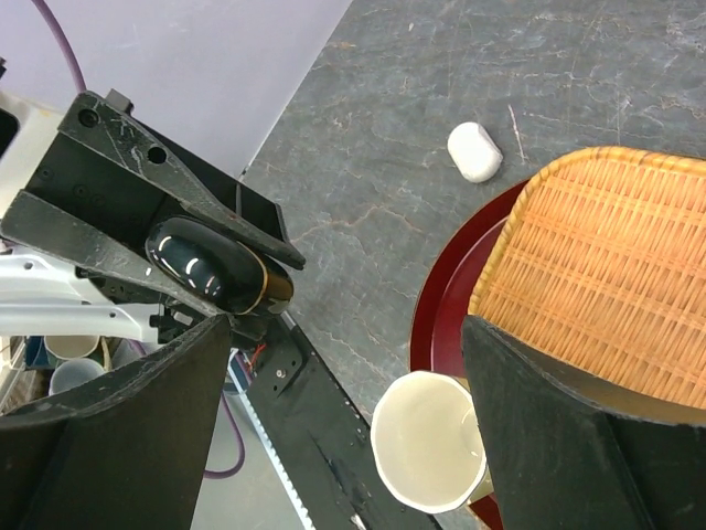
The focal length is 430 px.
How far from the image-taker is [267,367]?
0.535 meters

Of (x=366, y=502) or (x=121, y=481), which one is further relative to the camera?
(x=366, y=502)

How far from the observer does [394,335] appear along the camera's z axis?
17.36 inches

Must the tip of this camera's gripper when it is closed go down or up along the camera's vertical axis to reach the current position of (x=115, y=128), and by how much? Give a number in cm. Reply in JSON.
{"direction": "up", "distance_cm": 7.9}

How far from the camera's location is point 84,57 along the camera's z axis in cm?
56.3

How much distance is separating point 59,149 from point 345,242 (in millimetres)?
351

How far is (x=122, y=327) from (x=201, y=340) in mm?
368

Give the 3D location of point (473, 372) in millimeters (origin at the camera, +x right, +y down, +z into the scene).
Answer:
(38, 33, 132)

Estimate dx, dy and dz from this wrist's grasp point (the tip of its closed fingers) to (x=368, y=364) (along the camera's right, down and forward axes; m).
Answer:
(0.021, 0.082, 0.301)

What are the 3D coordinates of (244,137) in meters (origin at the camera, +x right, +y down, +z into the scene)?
(-0.184, -0.222, 0.743)

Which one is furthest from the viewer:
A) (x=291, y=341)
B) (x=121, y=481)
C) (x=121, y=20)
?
(x=121, y=20)

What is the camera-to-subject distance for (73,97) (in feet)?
1.909

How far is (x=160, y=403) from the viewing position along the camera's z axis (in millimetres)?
94

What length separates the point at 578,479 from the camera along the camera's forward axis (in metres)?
0.073

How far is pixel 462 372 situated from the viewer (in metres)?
0.381

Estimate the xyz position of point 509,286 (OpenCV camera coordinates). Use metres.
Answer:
(0.130, 0.017, 0.354)

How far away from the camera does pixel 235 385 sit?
578 millimetres

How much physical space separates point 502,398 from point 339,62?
60.5cm

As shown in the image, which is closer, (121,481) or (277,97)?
(121,481)

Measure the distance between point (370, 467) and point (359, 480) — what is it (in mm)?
19

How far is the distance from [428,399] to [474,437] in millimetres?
41

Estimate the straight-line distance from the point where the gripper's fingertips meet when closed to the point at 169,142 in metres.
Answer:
0.126

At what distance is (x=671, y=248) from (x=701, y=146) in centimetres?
8.7

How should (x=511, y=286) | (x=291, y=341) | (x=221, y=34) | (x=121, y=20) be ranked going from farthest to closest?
(x=221, y=34)
(x=121, y=20)
(x=291, y=341)
(x=511, y=286)

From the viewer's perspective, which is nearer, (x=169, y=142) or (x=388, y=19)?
(x=169, y=142)

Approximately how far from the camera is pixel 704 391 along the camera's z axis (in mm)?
263

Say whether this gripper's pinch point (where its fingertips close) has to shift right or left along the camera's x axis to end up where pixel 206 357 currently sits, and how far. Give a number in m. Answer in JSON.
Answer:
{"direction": "left", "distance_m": 0.040}
